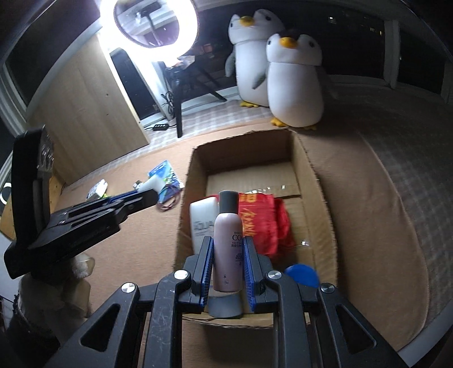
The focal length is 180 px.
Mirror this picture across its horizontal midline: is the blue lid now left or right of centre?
right
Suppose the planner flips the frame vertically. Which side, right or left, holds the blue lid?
right
